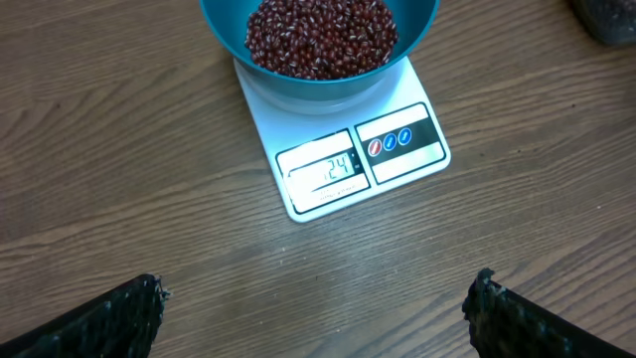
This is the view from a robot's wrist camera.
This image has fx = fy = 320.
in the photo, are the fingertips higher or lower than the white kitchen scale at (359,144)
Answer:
Lower
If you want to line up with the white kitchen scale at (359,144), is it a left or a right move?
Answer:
right
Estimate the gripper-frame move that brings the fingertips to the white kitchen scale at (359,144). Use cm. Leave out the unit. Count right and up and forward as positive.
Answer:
(+3.5, -2.4, +19.4)
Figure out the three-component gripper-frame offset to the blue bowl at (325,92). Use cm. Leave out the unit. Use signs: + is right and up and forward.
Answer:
(+0.5, +2.7, +15.9)
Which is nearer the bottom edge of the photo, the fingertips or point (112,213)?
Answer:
The fingertips
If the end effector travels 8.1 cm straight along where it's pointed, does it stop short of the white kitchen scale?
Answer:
Yes
